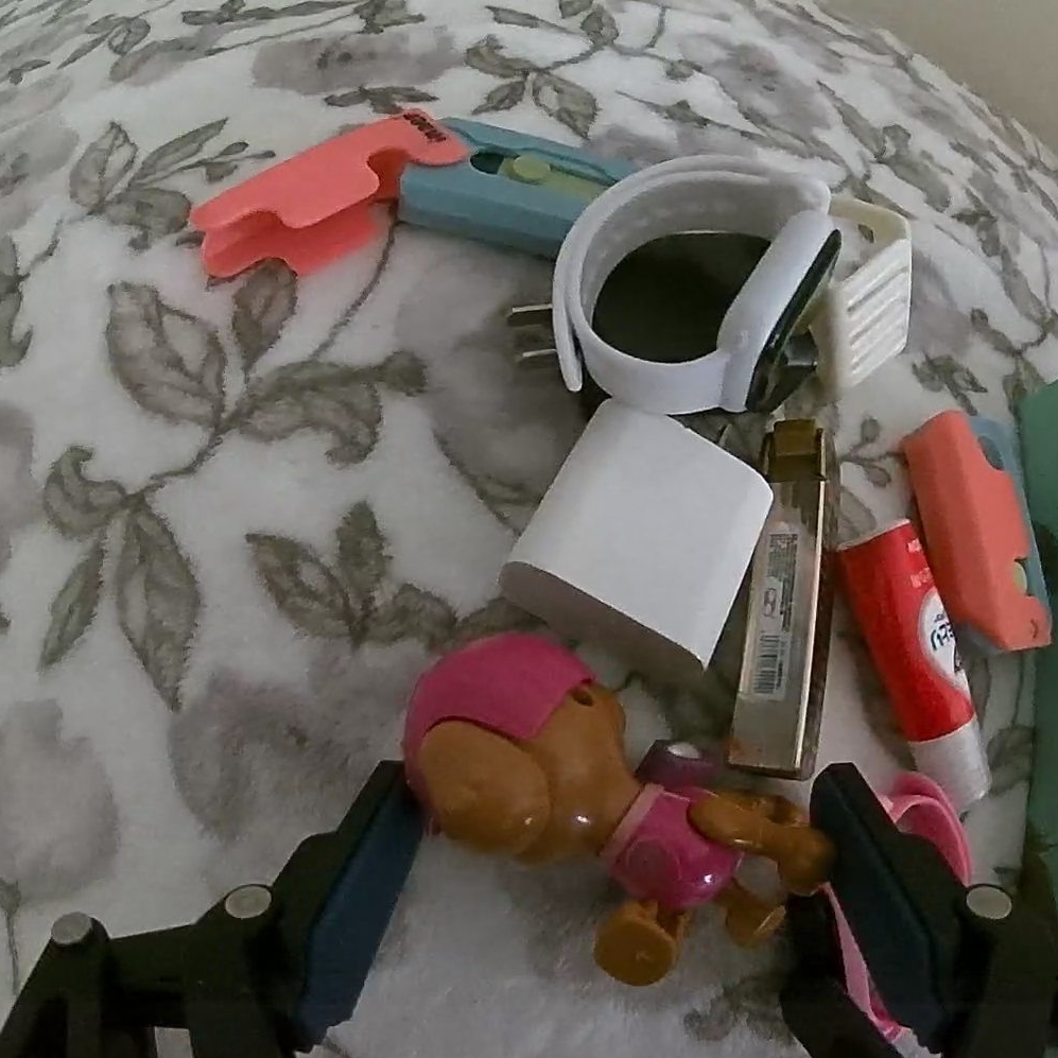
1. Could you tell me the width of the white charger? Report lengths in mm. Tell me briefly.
Somewhere near 41 millimetres.
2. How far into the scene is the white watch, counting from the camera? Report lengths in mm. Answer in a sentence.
The depth is 134 millimetres.
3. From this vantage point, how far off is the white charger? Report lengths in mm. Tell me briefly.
About 120 millimetres.
